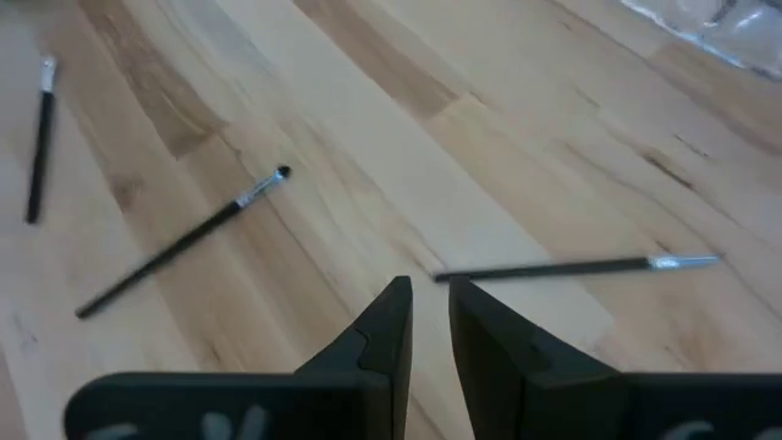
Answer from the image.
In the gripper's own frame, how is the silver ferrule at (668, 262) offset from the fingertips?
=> The gripper should go 124 millimetres right, 30 millimetres down and 76 millimetres forward.
